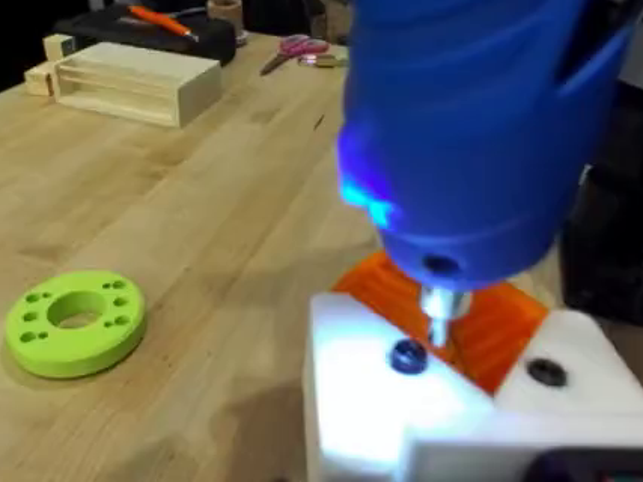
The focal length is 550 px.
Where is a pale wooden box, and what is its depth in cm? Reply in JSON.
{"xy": [124, 80], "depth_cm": 67.8}
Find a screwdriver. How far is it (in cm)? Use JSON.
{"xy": [469, 92], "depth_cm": 9.8}
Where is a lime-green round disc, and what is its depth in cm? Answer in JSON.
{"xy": [77, 323], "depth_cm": 38.1}
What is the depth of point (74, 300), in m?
0.385
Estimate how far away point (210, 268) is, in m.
0.442
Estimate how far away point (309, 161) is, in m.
0.604
